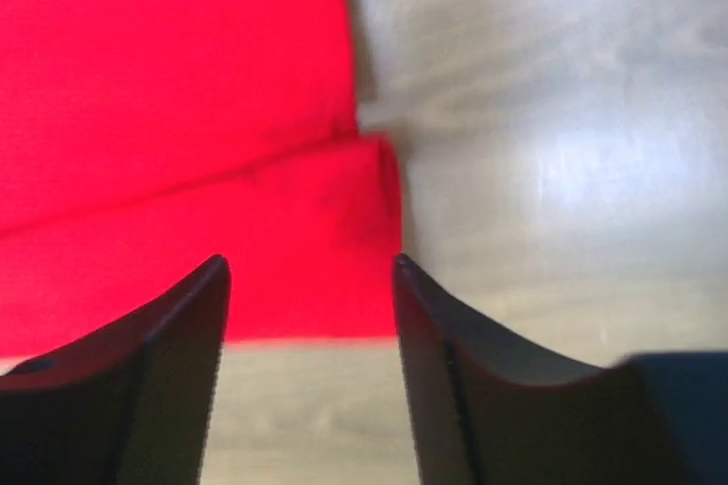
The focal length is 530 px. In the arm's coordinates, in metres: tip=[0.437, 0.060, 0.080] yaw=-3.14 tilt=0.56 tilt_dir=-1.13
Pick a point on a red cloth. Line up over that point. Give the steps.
Red cloth: at (128, 101)
Going straight down, the gripper lands at: (350, 199)
Error right in the image ≈ -0.090 m
Error up in the image ≈ 0.034 m
Image right, in the arm's axes = (cos(yaw), sin(yaw)) = (cos(-3.14), sin(-3.14)) = (-1.000, -0.002)
Image up, in the arm's axes = (-sin(yaw), cos(yaw)) = (0.002, -1.000)
Move = error right × image right + error up × image up = -0.090 × (-1.000, -0.002) + 0.034 × (0.002, -1.000) = (0.090, -0.034) m
Goal = tip + move = (0.437, 0.060) + (0.090, -0.034) = (0.527, 0.026) m
Distance to move = √(0.090² + (-0.034)²) = 0.096 m
Lined up before the move (within 0.02 m)? 0.096 ≥ 0.02, so no
